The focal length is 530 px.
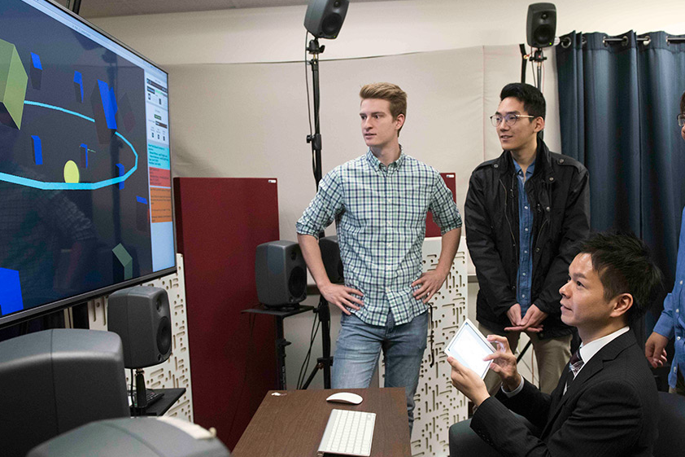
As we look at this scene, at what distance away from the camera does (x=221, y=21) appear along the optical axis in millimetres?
3813

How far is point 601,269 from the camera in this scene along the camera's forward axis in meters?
1.36

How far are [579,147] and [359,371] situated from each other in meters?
2.27

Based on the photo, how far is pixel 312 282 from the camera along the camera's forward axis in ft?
12.1

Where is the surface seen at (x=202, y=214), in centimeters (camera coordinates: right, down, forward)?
(-71, -7, 274)

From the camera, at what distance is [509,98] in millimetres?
2248

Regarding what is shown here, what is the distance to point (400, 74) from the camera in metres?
3.64

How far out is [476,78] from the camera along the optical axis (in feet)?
11.7

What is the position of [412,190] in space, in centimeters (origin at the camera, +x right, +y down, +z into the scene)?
(30, -16, 225)

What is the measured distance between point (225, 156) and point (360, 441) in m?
2.80

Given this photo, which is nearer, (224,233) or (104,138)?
(104,138)

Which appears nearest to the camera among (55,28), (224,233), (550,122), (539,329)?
(55,28)

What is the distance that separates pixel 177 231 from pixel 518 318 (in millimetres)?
1669

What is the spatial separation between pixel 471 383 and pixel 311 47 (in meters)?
1.89

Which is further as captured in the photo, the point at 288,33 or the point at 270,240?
the point at 288,33

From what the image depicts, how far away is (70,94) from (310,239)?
108 cm

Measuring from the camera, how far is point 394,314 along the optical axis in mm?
2165

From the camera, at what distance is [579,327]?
1430mm

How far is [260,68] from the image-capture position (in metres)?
3.74

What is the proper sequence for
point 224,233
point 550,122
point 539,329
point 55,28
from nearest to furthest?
point 55,28 → point 539,329 → point 224,233 → point 550,122

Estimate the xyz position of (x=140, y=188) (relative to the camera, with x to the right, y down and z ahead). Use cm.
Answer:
(-75, -15, 202)

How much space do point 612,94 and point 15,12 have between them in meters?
3.33

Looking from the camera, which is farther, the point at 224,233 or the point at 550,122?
the point at 550,122
